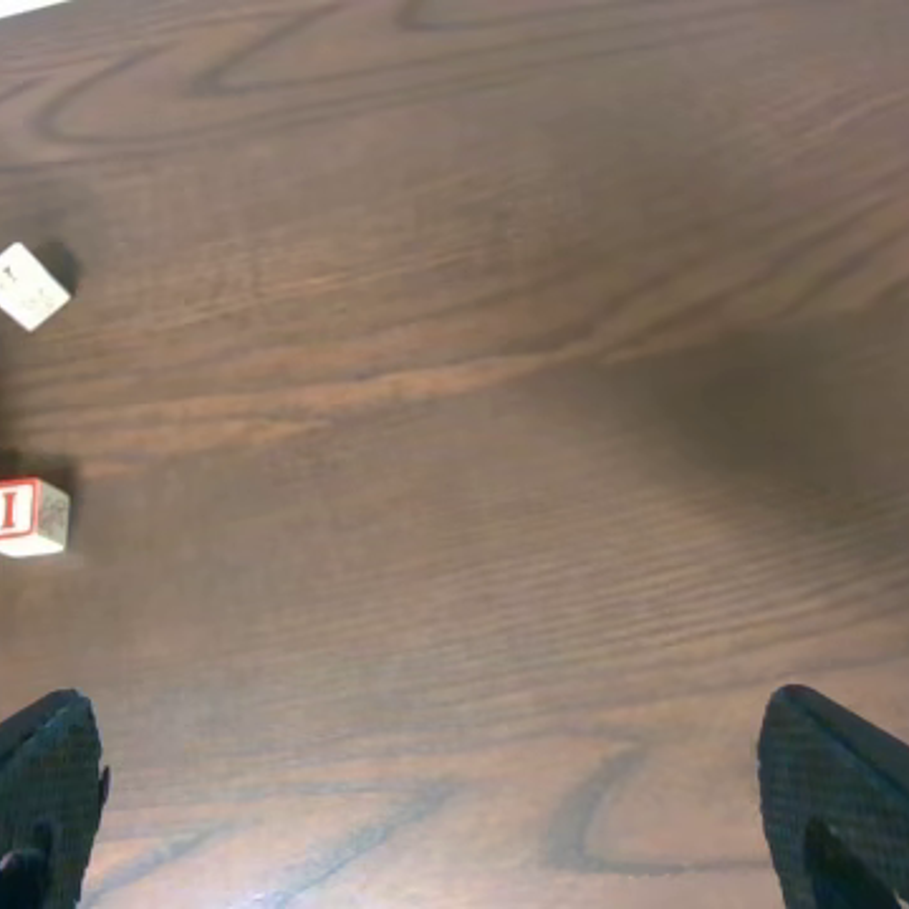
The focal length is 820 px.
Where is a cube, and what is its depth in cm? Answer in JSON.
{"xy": [26, 503], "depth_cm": 39.3}
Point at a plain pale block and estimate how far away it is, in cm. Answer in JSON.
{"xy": [26, 291], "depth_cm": 44.0}
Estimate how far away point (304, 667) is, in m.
0.382
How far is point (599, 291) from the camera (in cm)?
42.9
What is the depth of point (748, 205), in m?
0.435
